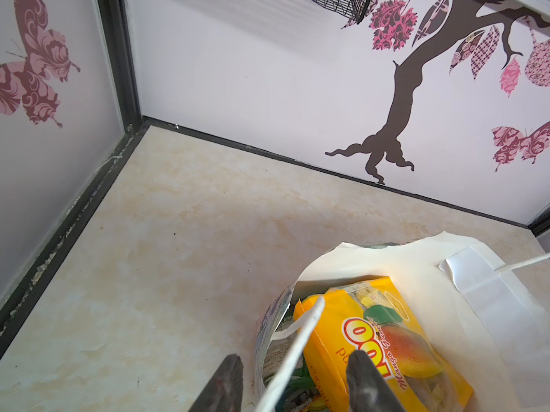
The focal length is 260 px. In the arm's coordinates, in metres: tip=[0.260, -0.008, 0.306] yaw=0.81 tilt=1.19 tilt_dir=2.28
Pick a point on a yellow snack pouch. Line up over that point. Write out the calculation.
Yellow snack pouch: pixel (368, 321)
Spot straight below the gripper: (291, 371)
Offset right in the image ≈ 0.095 m
Offset up in the image ≈ 0.061 m
Image right, in the arm's axes = (cos(yaw), sin(yaw)) = (cos(0.81), sin(0.81)) = (0.689, 0.724)
Image up, in the arm's axes = (-sin(yaw), cos(yaw)) = (-0.724, 0.689)
Move = offset right × image right + offset up × image up = 0.095 × (0.689, 0.724) + 0.061 × (-0.724, 0.689) = (0.021, 0.111) m
Target = tip + move = (0.260, -0.008) + (0.021, 0.111) = (0.281, 0.103) m
Distance to move = √(0.021² + 0.111²) = 0.113 m
Lined up already (within 0.02 m)? 0.113 ≥ 0.02, so no
